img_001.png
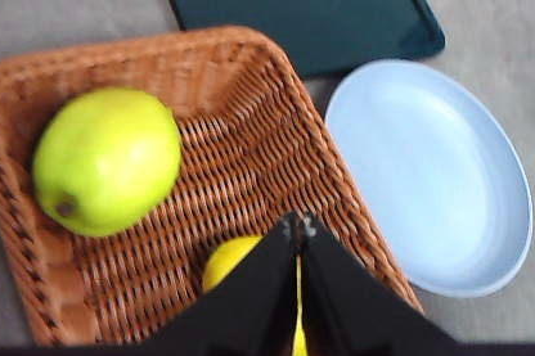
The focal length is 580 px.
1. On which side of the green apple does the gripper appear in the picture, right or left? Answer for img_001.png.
right
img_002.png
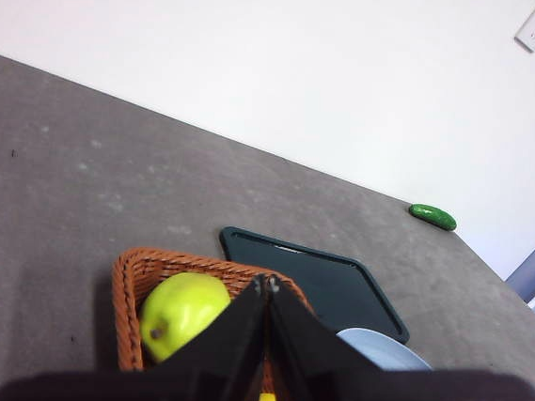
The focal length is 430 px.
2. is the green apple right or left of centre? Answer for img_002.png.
left
